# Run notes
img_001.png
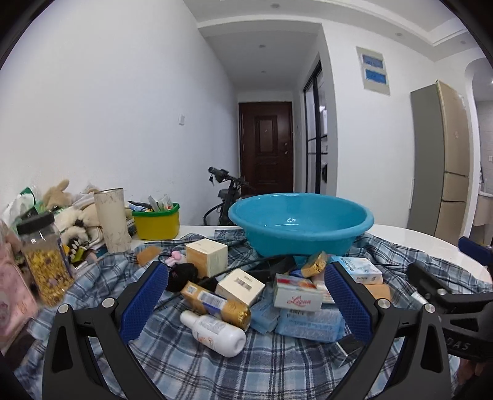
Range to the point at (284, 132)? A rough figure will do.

3.8 metres

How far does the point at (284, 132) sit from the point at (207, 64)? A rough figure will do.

2.5 metres

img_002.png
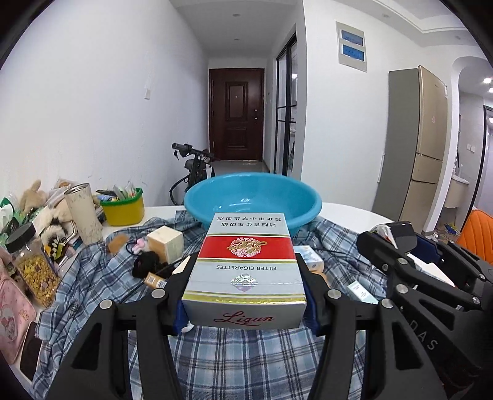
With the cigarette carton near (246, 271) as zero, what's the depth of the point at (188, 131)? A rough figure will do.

2.2 metres

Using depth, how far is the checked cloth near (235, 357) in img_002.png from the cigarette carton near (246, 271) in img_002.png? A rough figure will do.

0.2 metres

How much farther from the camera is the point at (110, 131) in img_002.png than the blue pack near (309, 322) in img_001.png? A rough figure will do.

0.5 metres

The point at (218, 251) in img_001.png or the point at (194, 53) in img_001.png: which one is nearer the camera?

the point at (218, 251) in img_001.png

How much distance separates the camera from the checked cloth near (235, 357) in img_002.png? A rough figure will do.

0.2 metres

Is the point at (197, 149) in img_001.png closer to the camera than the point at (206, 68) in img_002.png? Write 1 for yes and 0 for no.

1

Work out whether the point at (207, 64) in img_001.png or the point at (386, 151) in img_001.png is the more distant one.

the point at (207, 64) in img_001.png

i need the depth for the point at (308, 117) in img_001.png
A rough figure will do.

2.7 metres

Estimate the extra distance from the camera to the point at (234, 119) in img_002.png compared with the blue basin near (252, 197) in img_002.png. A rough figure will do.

3.1 metres

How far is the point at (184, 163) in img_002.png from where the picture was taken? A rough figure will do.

2.2 metres

